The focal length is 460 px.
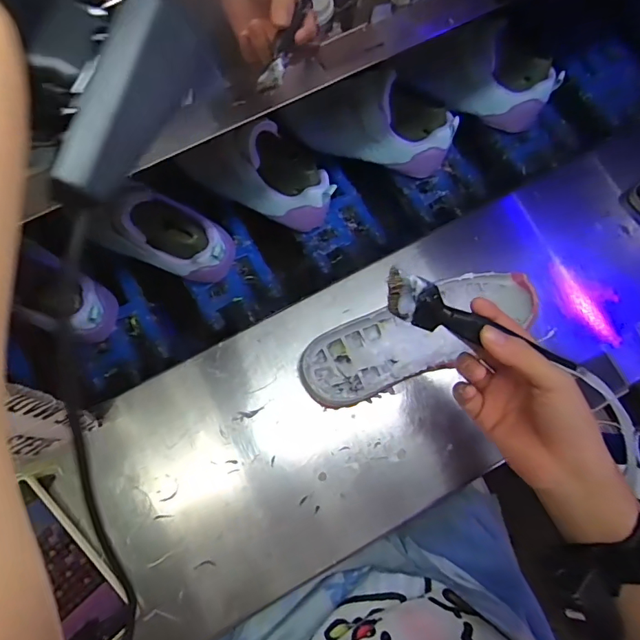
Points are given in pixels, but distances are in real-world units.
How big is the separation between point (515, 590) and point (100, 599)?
41.8 centimetres

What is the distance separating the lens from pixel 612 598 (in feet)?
1.026

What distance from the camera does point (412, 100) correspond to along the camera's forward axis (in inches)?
19.61

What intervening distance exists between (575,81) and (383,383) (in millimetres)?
493

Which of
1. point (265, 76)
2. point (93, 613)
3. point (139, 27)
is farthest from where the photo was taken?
point (93, 613)

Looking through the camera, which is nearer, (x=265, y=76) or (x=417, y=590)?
(x=265, y=76)

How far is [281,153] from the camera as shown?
0.467 meters

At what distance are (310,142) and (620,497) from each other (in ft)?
1.532

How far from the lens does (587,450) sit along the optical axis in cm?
30.2

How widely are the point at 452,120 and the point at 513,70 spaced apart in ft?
0.334

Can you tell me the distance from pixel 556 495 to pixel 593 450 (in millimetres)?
39

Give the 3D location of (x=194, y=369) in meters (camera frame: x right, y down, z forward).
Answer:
(-0.126, 0.050, 0.466)

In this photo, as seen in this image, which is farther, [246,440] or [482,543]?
[482,543]

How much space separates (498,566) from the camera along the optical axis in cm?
51.5

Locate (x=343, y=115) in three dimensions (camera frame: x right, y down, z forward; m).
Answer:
(0.027, -0.229, 0.520)

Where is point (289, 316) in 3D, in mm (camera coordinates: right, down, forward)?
(-32, -3, 481)

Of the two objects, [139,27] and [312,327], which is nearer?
[139,27]

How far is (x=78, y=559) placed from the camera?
418 millimetres

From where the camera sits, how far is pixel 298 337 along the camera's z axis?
47.7 centimetres

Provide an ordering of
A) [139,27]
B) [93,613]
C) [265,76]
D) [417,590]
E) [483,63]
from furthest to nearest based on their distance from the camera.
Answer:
1. [483,63]
2. [417,590]
3. [93,613]
4. [265,76]
5. [139,27]

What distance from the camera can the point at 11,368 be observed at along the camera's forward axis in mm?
503

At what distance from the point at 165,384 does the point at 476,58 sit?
1.624 feet

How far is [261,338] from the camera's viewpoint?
47.8 cm
